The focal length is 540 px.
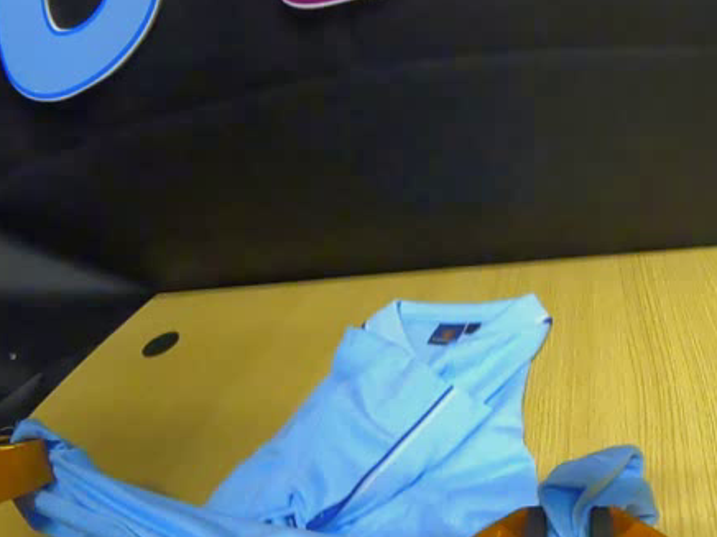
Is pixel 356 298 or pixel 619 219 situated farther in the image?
pixel 356 298

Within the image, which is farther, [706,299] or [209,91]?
[209,91]

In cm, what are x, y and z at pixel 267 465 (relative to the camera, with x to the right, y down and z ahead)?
(-7.1, 14.5, 33.3)

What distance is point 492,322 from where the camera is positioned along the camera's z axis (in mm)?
440

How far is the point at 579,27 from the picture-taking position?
349 millimetres

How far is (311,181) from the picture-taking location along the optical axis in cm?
53.4

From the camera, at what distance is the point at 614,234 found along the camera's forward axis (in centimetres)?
46.2

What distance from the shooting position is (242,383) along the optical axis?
0.473m

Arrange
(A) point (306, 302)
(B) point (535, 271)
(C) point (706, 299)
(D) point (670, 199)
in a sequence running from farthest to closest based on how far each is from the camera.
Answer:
(A) point (306, 302)
(B) point (535, 271)
(D) point (670, 199)
(C) point (706, 299)

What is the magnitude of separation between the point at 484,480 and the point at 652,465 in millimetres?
99

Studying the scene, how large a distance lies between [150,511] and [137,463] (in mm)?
151

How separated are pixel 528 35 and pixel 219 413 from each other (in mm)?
437

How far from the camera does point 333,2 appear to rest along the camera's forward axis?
1.321 ft

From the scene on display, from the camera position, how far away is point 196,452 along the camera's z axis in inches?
15.64

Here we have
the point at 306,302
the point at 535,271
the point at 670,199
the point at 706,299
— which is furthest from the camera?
the point at 306,302

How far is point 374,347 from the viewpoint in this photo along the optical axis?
1.382ft

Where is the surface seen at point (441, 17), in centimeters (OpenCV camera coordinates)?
(5.0, -23.2, 38.4)

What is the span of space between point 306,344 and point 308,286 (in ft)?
0.437

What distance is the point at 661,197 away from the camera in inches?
16.46

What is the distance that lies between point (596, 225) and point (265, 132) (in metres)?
0.344

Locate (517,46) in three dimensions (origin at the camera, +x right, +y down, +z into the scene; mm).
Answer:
(114, -206, 379)

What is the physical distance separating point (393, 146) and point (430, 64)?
9.5 cm

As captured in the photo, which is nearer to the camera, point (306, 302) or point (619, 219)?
point (619, 219)
